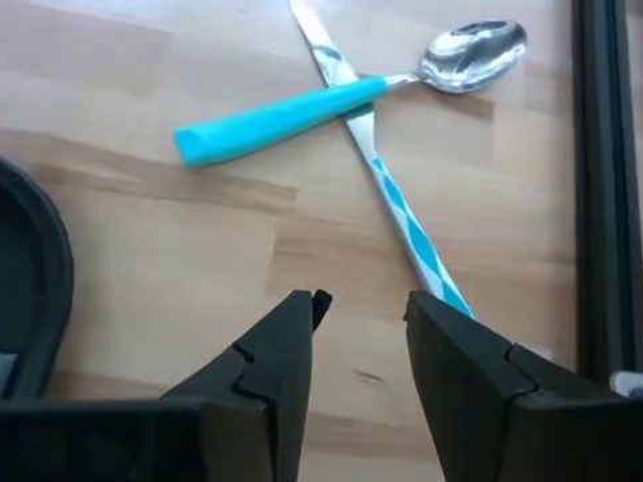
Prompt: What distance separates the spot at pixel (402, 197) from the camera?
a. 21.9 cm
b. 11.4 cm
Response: a

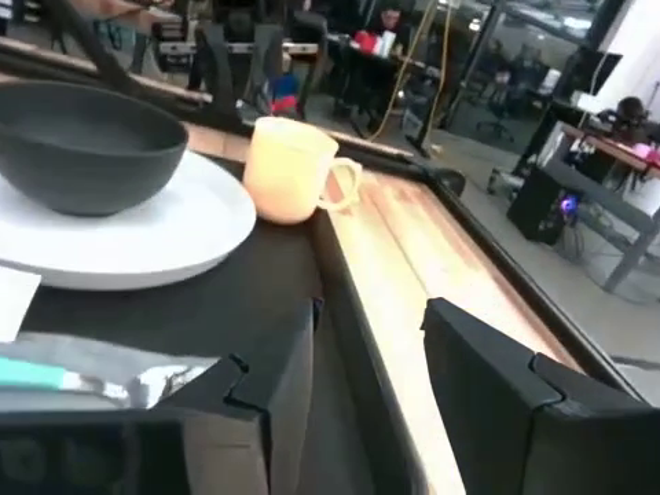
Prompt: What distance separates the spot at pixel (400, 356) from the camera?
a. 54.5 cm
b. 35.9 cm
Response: b

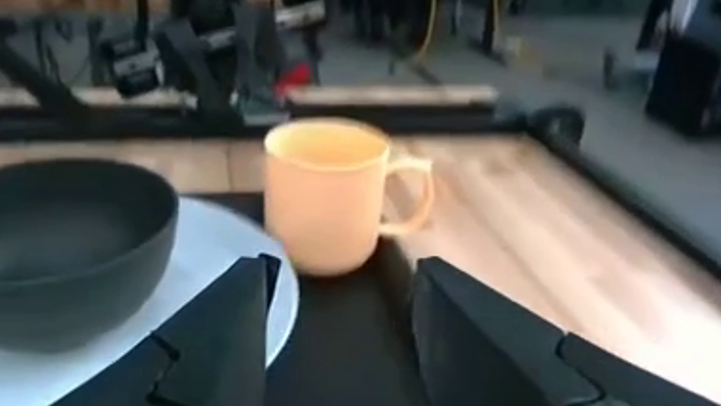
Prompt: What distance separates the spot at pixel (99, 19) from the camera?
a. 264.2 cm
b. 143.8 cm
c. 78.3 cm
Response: b

